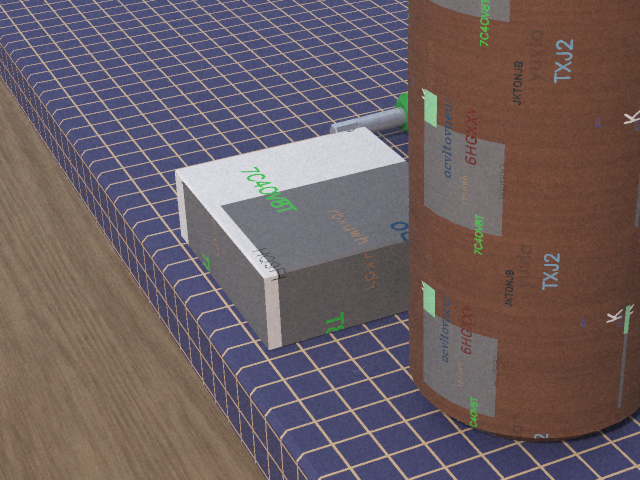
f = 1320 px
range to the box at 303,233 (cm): 42
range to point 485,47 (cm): 31
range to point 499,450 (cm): 36
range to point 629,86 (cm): 31
